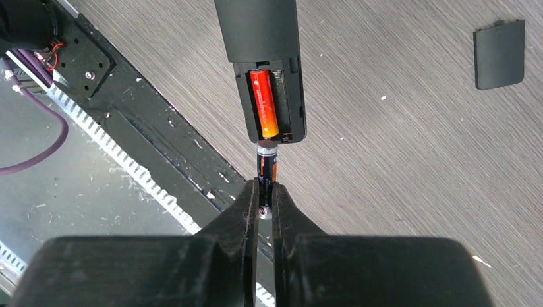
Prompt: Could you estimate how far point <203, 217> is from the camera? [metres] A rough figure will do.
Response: 0.40

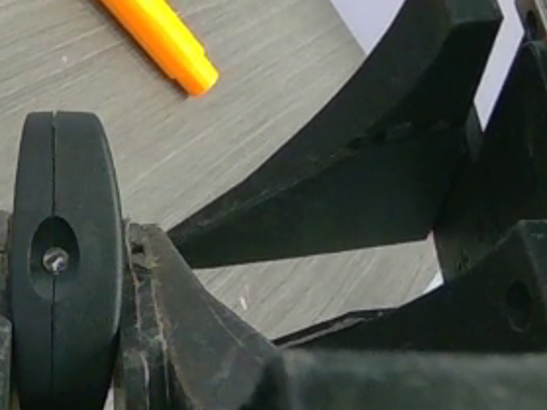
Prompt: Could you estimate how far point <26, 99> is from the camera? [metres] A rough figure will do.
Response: 0.49

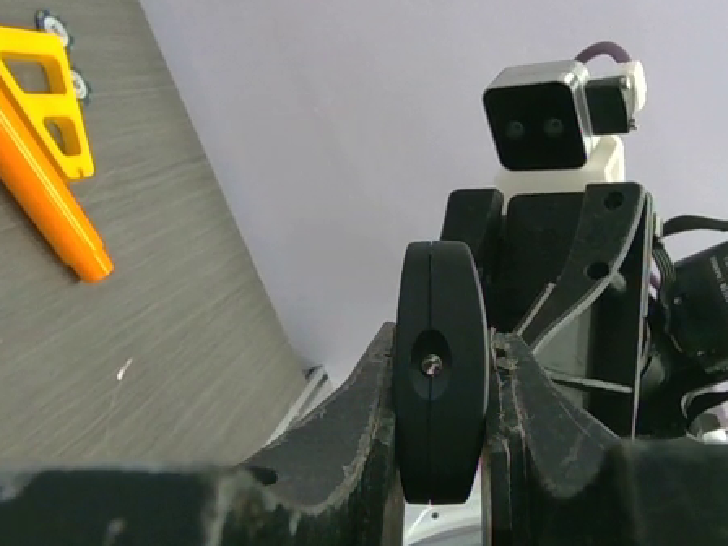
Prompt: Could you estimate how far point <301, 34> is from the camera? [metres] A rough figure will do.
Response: 0.81

